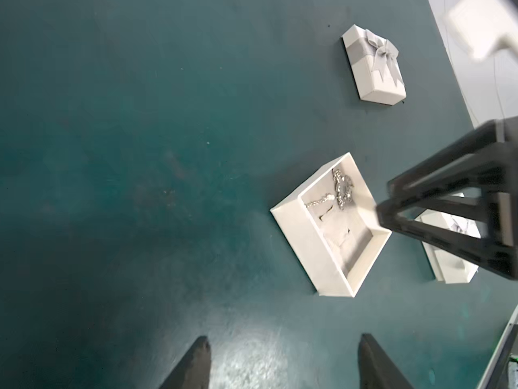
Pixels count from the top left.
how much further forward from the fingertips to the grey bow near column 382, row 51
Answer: ~28.9 centimetres
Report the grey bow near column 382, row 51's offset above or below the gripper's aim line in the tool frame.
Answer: 9.0 centimetres up
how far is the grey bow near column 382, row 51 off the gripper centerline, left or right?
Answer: 11.5 centimetres to the right
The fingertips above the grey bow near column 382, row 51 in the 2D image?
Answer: no
